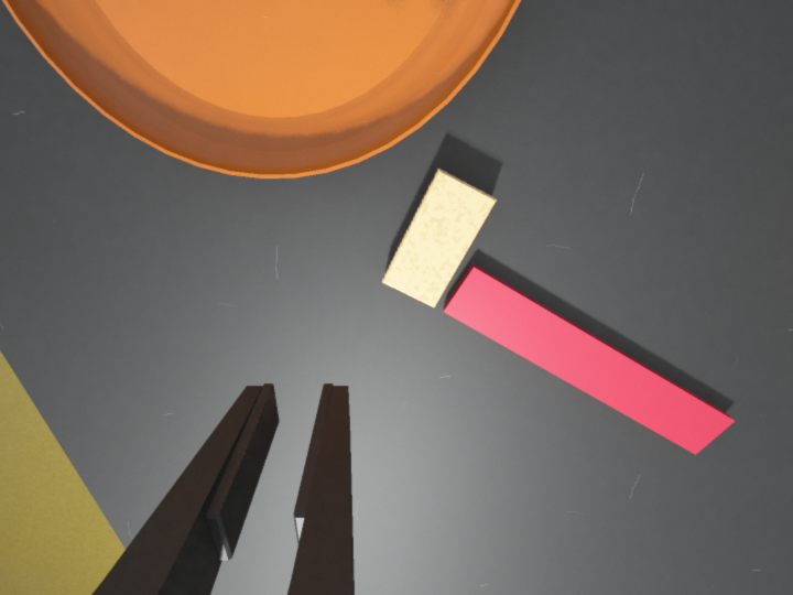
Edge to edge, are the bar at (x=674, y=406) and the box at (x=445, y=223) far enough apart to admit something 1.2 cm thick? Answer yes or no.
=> No
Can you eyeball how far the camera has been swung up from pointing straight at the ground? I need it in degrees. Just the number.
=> 21
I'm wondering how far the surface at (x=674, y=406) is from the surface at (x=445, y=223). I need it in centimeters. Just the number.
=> 15.3
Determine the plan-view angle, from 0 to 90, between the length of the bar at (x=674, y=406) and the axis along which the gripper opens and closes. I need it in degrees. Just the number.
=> 29
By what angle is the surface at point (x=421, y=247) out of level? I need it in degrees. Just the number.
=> 0
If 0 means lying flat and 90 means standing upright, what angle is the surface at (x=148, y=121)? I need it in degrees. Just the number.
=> 38
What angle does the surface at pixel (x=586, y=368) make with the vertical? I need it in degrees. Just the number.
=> 90
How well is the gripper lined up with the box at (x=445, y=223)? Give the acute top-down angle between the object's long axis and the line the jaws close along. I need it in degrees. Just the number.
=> 65
